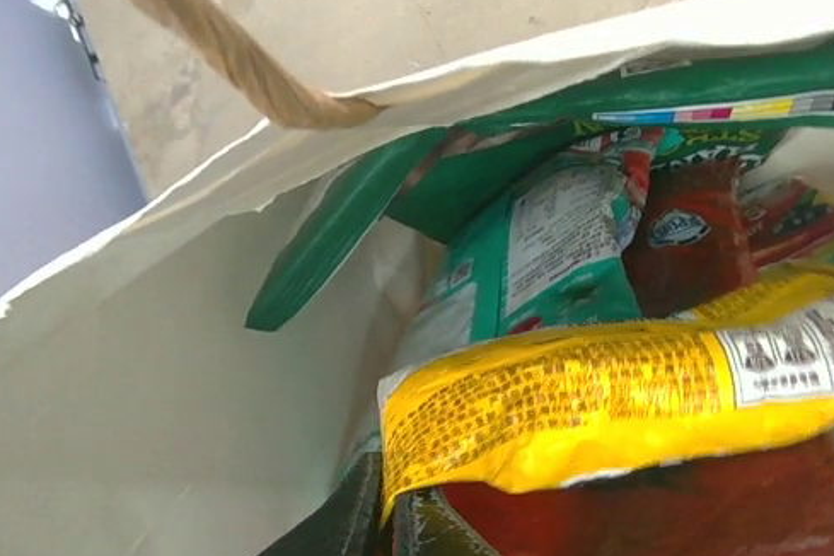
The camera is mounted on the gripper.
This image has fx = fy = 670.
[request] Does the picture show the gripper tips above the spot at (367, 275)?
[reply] no
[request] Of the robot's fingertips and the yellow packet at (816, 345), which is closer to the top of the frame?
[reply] the yellow packet at (816, 345)
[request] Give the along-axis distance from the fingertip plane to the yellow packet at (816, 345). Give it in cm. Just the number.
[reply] 0.8
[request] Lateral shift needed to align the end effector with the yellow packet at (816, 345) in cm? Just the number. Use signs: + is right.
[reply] 8.6
